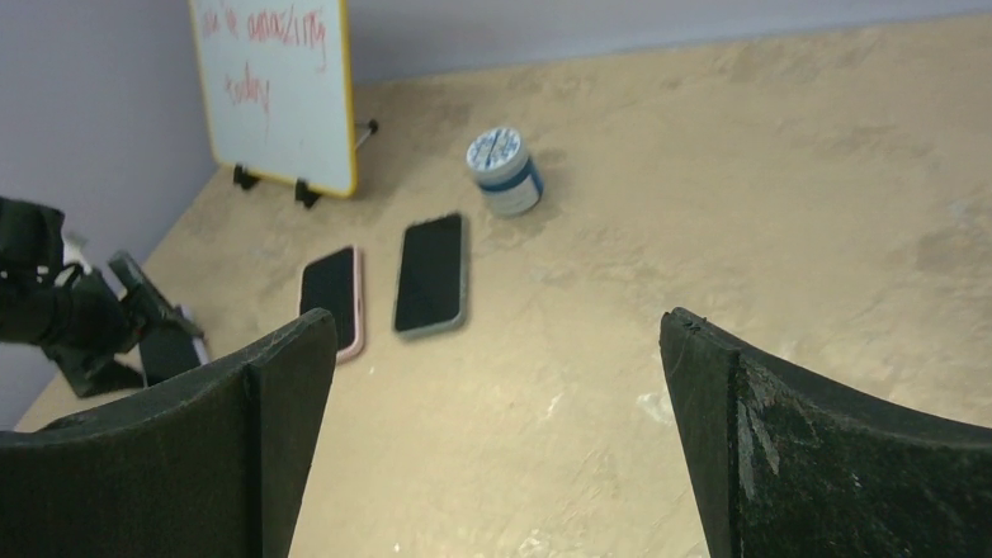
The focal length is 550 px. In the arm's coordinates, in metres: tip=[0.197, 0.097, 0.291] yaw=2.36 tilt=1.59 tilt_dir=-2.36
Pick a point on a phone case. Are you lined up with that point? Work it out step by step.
Phone case: at (454, 324)
Spot straight below the gripper: (656, 552)
Gap right in the picture ~ -0.149 m
Gap up in the picture ~ 0.204 m
Picture right, in the arm's axes = (cos(yaw), sin(yaw)) = (cos(2.36), sin(2.36)) = (-0.710, 0.704)
Picture up, in the arm's axes = (-sin(yaw), cos(yaw)) = (-0.704, -0.710)
Move = gap right * picture right + gap up * picture up = -0.149 * (-0.710, 0.704) + 0.204 * (-0.704, -0.710) = (-0.038, -0.250) m
Target = tip + move = (0.197, 0.097) + (-0.038, -0.250) = (0.159, -0.153) m
Distance to move = sqrt((-0.038)**2 + (-0.250)**2) = 0.253 m
Lined up (within 0.02 m)? 0.253 >= 0.02, so no
